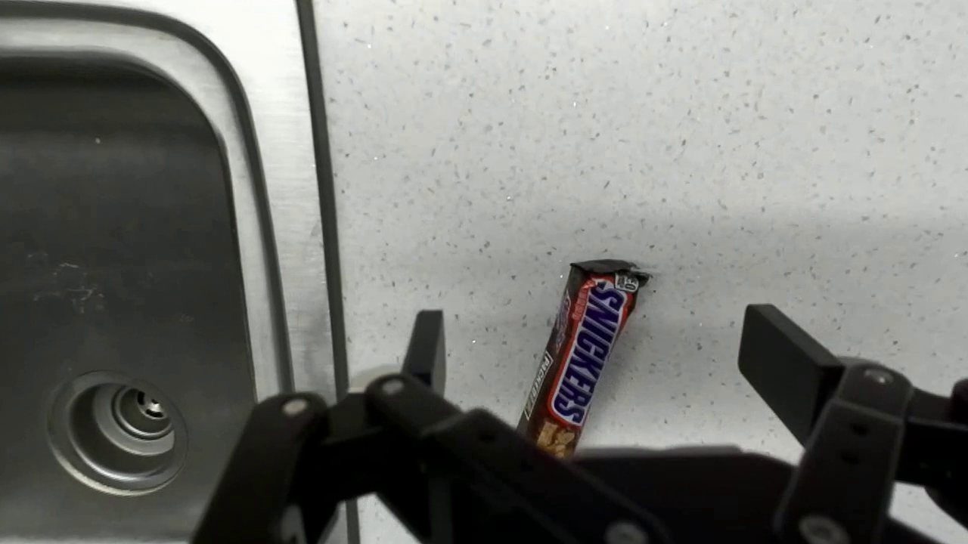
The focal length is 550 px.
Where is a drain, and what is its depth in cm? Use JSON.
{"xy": [116, 425], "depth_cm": 48.6}
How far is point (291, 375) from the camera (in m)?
0.293
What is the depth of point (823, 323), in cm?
28.7
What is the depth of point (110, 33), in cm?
24.6
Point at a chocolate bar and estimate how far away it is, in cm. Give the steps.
Location: (606, 280)
Edge pixels: (549, 340), (604, 364)
Size in the image = √((604 − 549)² + (364 − 340)²) = 60 px
True size ≈ 3.0 cm
Distance from the camera = focal length × true size ÷ size in the image = 550 × 3.0 ÷ 60 = 27.5 cm
